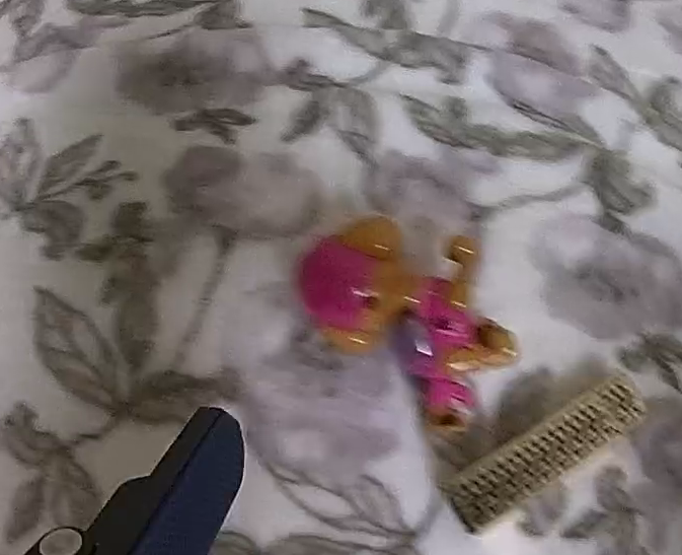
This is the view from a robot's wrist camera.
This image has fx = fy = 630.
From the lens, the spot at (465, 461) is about 212 millimetres away.
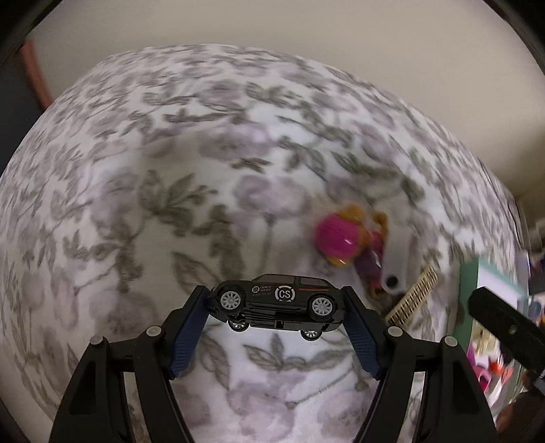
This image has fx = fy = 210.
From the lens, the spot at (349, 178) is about 200 millimetres away.
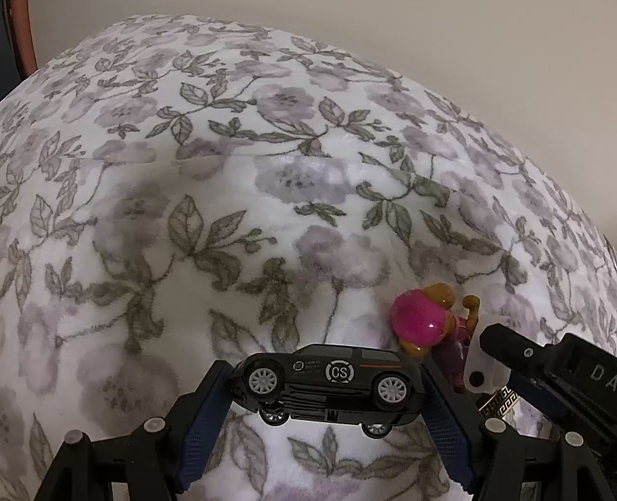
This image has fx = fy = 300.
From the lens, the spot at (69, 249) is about 168 millimetres away.
